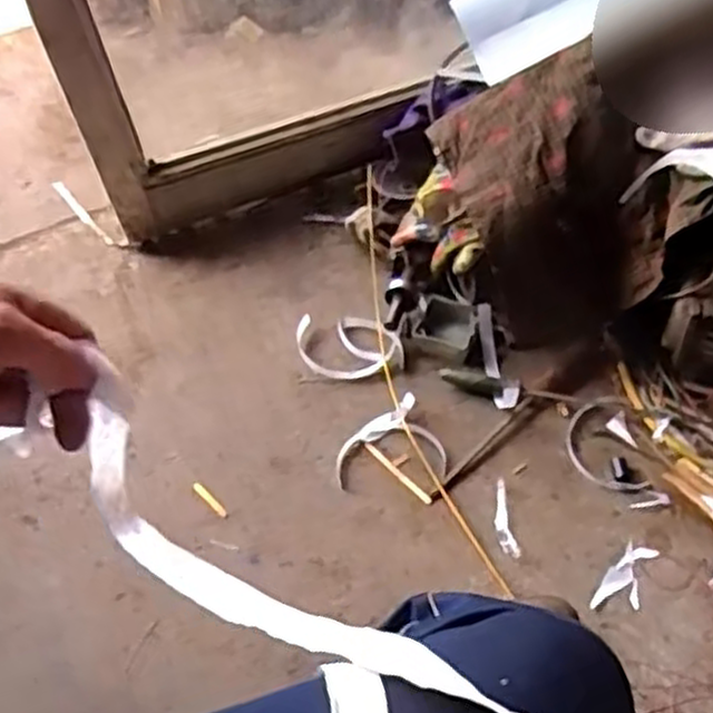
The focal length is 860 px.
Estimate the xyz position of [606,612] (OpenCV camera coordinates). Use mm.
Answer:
(263, 268, 868)

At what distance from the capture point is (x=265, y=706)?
16.20 inches

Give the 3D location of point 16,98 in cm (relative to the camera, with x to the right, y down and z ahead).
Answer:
(-59.2, -44.4, 158.7)

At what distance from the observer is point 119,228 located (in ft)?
4.320

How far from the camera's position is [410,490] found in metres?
0.973

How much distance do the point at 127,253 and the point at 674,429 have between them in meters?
0.785

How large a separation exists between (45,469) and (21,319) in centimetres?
64.1

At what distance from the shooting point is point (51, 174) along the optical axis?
144.7 centimetres

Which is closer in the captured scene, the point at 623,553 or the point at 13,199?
the point at 623,553

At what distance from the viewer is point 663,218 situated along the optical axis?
94.2 cm

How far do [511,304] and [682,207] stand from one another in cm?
23.7

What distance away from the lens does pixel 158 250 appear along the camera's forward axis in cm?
126.7

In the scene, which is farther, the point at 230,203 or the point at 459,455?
the point at 230,203

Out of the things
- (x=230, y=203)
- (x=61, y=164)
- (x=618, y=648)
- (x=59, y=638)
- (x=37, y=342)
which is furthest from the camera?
(x=61, y=164)

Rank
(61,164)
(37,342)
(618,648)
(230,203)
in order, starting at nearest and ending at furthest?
(37,342) < (618,648) < (230,203) < (61,164)

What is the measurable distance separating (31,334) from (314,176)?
89.1 centimetres

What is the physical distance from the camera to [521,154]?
0.947 metres

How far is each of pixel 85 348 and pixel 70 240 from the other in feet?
2.930

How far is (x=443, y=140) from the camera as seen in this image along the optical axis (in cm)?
100.4

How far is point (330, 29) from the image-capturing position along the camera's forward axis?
5.012 feet

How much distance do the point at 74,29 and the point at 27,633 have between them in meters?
0.678

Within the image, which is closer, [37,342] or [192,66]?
[37,342]

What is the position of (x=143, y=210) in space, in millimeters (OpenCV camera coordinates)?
(-295, -199, 1238)
